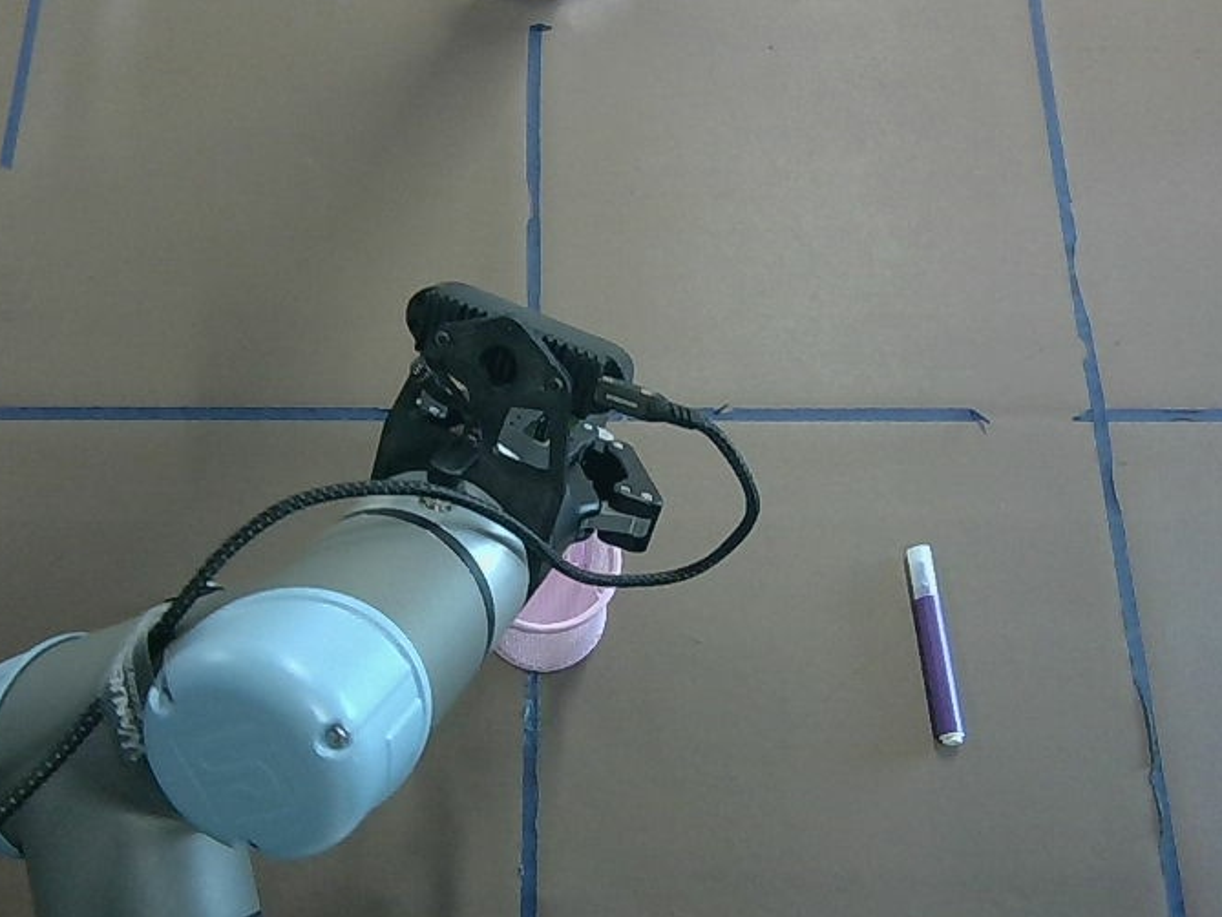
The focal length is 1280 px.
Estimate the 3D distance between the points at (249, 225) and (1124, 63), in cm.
69.9
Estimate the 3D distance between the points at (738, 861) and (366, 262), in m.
0.503
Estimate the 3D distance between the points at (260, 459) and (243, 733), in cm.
54.2
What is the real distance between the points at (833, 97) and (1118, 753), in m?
0.536
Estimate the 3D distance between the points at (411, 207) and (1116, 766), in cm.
62.9
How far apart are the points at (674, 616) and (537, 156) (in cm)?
38.1
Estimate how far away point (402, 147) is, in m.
0.981
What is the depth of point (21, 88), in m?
0.987
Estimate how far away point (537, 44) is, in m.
1.017
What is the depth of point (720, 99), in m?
0.993
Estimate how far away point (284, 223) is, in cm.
95.0
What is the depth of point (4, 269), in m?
0.934
